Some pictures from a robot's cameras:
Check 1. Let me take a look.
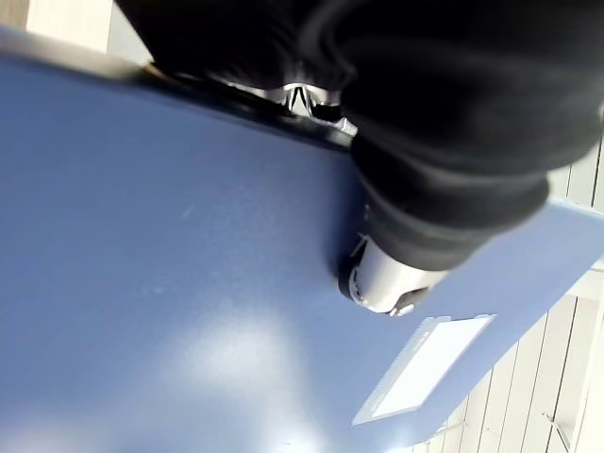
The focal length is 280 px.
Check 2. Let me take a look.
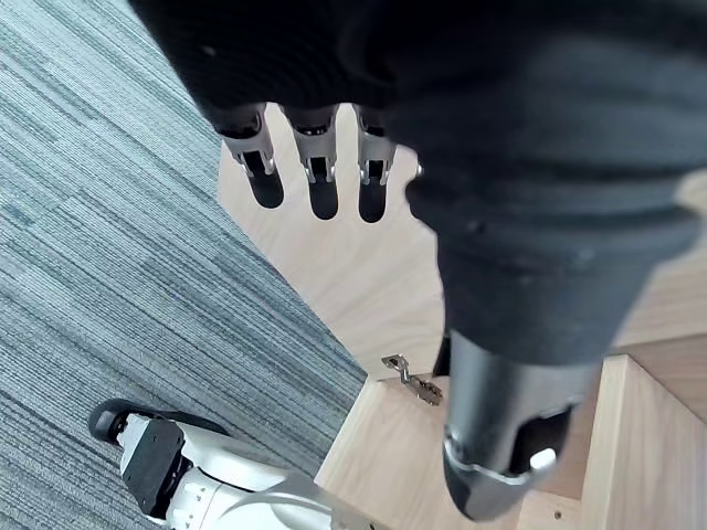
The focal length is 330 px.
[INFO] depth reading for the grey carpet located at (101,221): 56.2 centimeters
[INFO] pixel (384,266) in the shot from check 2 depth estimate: 38.2 centimeters
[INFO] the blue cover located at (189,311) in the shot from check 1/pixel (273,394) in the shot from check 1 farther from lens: pixel (273,394) in the shot from check 1
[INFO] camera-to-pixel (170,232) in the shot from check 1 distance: 7.7 centimeters
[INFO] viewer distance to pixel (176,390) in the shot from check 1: 10.6 centimeters
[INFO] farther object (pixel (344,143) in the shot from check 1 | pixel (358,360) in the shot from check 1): pixel (358,360) in the shot from check 1
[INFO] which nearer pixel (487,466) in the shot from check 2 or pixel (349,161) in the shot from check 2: pixel (487,466) in the shot from check 2
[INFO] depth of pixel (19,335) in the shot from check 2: 47.2 centimeters
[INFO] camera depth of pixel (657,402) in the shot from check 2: 25.3 centimeters
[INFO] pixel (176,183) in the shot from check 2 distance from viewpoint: 63.7 centimeters
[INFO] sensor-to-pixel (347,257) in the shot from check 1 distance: 10.2 centimeters
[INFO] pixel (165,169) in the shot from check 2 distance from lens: 63.8 centimeters
